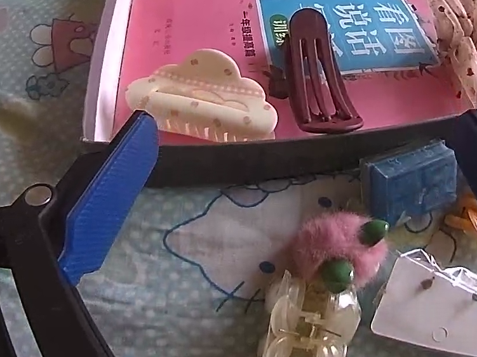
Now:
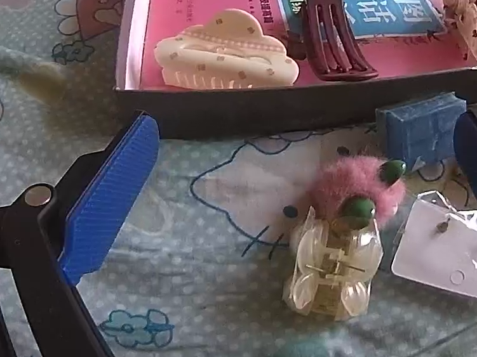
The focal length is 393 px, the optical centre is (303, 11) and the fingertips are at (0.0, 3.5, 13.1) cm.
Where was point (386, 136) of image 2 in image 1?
[369, 192]
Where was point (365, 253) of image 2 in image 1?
[342, 317]
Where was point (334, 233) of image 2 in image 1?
[312, 291]
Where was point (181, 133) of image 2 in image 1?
[155, 181]
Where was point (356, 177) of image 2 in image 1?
[335, 240]
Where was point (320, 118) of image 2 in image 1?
[301, 166]
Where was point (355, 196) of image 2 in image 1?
[333, 260]
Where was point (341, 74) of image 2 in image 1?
[323, 124]
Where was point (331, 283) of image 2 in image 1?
[306, 346]
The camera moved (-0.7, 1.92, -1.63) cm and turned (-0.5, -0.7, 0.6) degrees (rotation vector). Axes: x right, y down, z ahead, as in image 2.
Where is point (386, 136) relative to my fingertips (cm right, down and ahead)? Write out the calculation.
Same point in image 1: (369, 192)
Lens distortion: too large to triangulate
Depth by eye ≈ 17.7 cm
Right of the camera ≈ 4.0 cm
Down from the camera ≈ 5.9 cm
From the fingertips = (right, down, depth) − fingertips = (4.0, 5.9, 17.7) − (0.0, 3.5, 13.1) = (4.0, 2.4, 4.6) cm
Would the fingertips close on that exact spot? no
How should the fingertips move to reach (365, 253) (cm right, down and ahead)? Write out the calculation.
Same point in image 1: (342, 317)
Lens distortion: too large to triangulate
Depth by eye ≈ 13.0 cm
Right of the camera ≈ 2.4 cm
Down from the camera ≈ 9.4 cm
From the fingertips = (right, down, depth) − fingertips = (2.4, 9.4, 13.0) − (0.0, 3.5, 13.1) = (2.4, 5.9, -0.1) cm
Would the fingertips close on that exact spot? no
